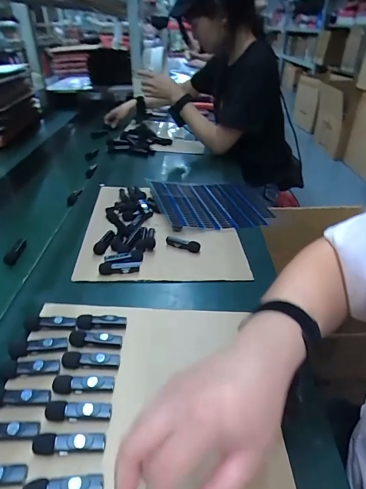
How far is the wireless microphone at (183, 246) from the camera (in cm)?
59.4
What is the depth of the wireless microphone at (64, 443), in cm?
30.4
